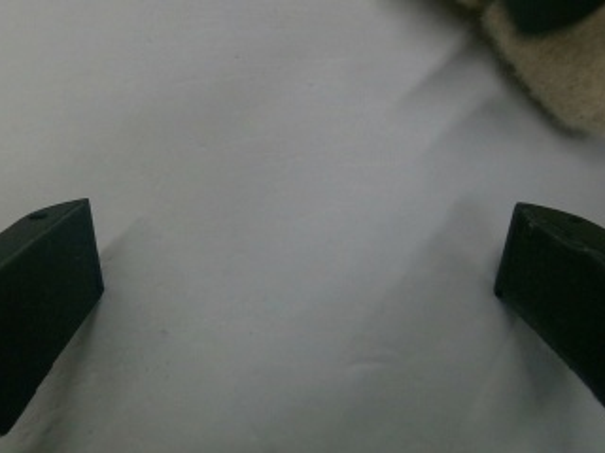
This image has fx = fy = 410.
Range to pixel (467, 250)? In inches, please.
About 4.1 inches

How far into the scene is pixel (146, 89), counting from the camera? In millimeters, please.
About 117 millimeters

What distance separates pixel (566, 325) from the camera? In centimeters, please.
About 7.2 centimeters

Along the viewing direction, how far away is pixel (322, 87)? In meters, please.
About 0.123 meters

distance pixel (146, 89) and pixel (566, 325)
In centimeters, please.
About 11.5 centimeters

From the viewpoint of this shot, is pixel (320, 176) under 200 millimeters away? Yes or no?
Yes

